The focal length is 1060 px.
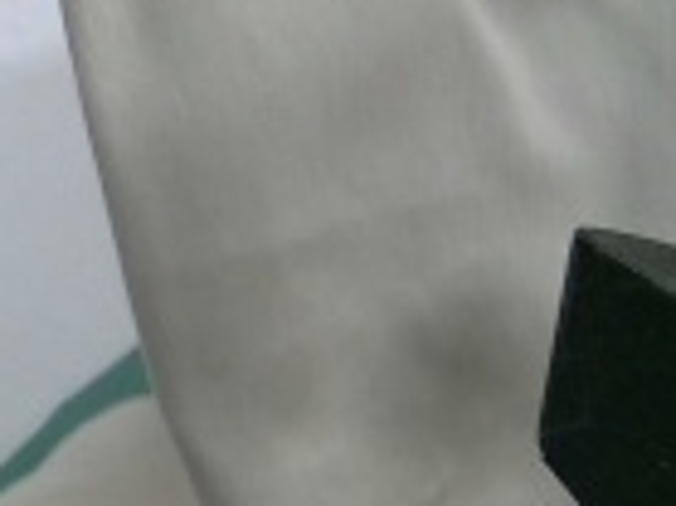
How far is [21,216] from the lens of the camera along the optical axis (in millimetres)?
367

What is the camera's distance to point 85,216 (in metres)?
0.376

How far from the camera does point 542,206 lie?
175 mm

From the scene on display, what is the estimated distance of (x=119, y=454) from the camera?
250mm

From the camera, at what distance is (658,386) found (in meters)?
0.101
